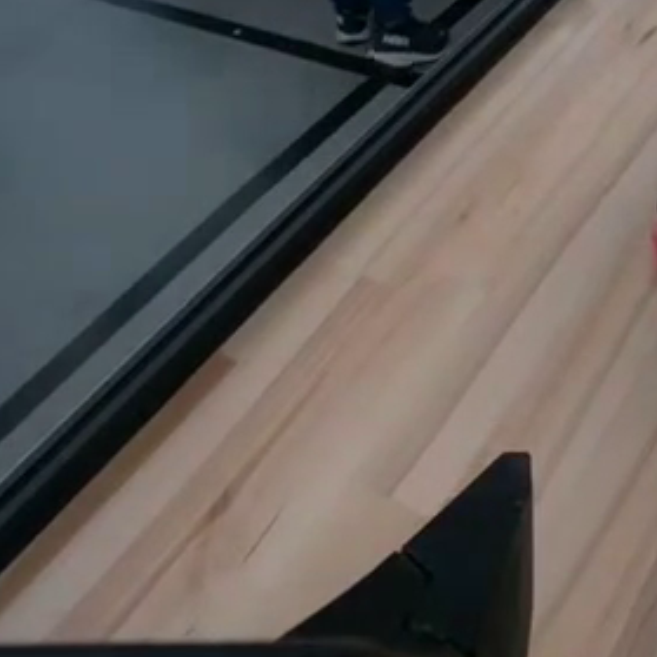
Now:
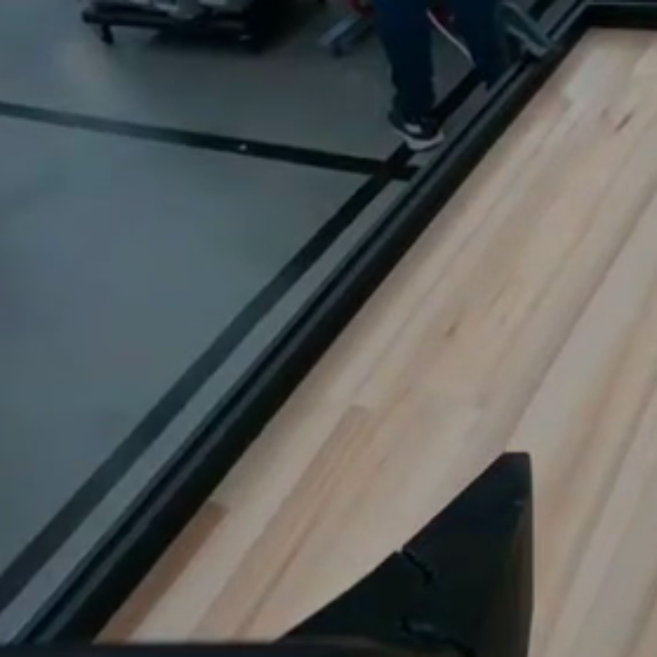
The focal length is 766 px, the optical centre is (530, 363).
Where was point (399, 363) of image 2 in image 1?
[411, 241]
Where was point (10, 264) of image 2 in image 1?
out of view
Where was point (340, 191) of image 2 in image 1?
[336, 89]
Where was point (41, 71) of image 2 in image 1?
out of view
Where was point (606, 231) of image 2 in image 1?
[621, 138]
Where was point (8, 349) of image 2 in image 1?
out of view
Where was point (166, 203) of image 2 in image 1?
[152, 81]
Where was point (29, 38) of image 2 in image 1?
out of view
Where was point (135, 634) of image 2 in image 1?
[145, 463]
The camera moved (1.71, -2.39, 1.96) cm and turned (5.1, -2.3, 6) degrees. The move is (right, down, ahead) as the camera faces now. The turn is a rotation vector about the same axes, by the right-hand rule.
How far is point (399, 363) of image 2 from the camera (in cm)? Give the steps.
Match in image 1: (411, 241)
Lens distortion: small
Without the rotation = (411, 241) rotated by (-5.1, 2.3, -6) degrees = (435, 322)
Shift in y = 322 − 363 = -41 px
Pixels from centre = 322 − 363 = -41 px
Depth = (focal length × move down − pixels from centre × move ahead) ÷ shift = (766 × (-2.39) − (-41) × 1.96) ÷ (-41) = (-1830.74 − (-80.36)) ÷ (-41) = -1750.38 ÷ (-41) = 42.7 cm
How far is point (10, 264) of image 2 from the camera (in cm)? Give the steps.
Match in image 1: out of view, so can't triangulate
Depth by eye ≈ 210.4 cm
